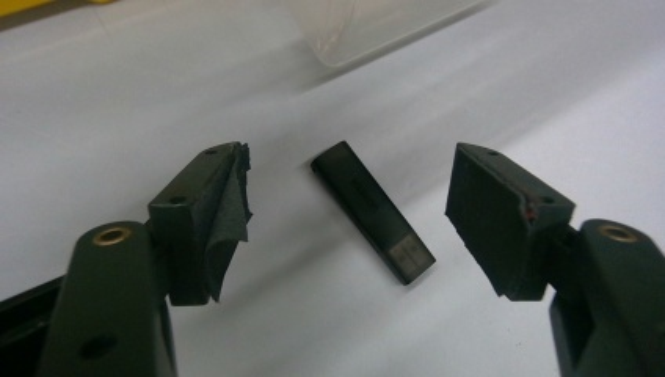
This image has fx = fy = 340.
Operator: Does a 3 cm opening suffice to grasp the small black stick seen at (373, 211) across its width? (Y/N)
Robot: Y
Operator: Tell me how long the small black stick seen at (373, 211) is, end to end. (Unit: cm)
Robot: 6.0
Operator: Along the viewing direction, how far away is the small black stick seen at (373, 211) (cm)?
Robot: 13.3
